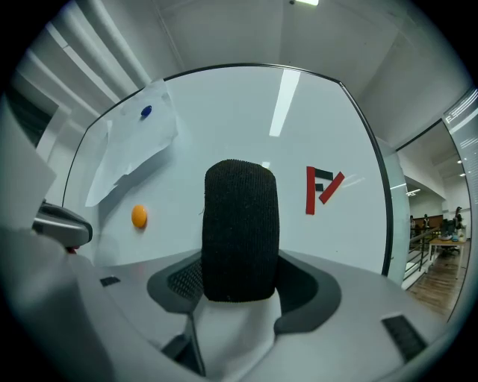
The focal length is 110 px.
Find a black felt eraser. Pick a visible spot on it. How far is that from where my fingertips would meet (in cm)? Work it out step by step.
Where the fingertips would meet: pixel (233, 245), depth: about 10.7 cm
Black felt eraser: pixel (240, 255), depth: about 7.9 cm
Forward = object depth - fingertip depth = 7.9 - 10.7 = -2.8 cm
Right of the fingertips: about 0.7 cm
Down from the fingertips: about -0.5 cm
Total distance = sqrt(forward^2 + right^2 + down^2) = sqrt((-2.8)^2 + 0.7^2 + (-0.5)^2) = 2.9 cm
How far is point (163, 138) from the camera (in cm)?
13.4
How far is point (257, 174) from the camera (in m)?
0.097
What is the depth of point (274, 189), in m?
0.097
